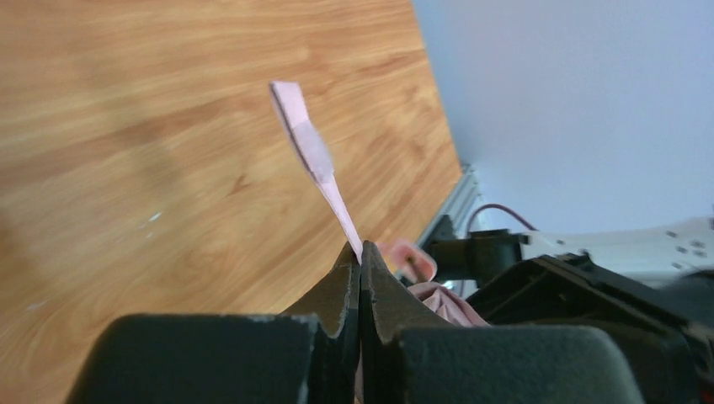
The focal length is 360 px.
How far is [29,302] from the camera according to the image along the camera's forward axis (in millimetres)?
190

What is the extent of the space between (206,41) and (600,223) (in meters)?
0.77

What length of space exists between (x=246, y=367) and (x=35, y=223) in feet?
0.77

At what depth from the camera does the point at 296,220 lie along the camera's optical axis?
1.169ft

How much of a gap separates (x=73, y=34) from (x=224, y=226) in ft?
0.51

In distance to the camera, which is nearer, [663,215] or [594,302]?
[594,302]

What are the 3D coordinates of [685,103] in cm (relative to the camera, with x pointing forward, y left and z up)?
(57.6, -51.6, 16.4)

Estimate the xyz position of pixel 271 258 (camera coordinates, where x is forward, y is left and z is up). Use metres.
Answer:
(0.324, 0.082, -0.047)

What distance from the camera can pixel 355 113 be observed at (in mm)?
464

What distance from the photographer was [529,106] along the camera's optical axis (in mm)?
691

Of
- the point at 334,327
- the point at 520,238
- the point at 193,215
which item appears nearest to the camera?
the point at 334,327

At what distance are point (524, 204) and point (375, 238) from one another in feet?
1.54

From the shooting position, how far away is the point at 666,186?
2.107ft

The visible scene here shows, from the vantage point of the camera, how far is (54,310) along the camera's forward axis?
19.8 centimetres

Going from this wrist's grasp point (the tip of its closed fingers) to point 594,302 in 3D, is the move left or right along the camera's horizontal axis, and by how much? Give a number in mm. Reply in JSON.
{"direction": "right", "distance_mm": 102}

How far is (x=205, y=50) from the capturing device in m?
0.29

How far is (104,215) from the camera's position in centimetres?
22.3

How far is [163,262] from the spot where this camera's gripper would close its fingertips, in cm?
16.9

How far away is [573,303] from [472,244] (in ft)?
1.13

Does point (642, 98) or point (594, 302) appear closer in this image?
point (594, 302)

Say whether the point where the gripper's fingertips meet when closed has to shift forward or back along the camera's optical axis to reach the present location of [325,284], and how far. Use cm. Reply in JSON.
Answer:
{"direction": "back", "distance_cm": 5.1}

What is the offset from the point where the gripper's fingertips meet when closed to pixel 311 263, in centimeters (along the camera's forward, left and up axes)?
(21.5, 5.1, -4.1)

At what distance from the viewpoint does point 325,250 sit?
0.39 meters

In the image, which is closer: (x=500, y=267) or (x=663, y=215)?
(x=500, y=267)

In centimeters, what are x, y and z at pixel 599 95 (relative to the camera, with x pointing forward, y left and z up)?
(62.9, -41.2, 19.3)

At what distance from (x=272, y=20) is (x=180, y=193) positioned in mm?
207

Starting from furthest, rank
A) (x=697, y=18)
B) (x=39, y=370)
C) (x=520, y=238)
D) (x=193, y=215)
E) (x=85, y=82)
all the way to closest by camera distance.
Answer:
1. (x=697, y=18)
2. (x=520, y=238)
3. (x=193, y=215)
4. (x=85, y=82)
5. (x=39, y=370)
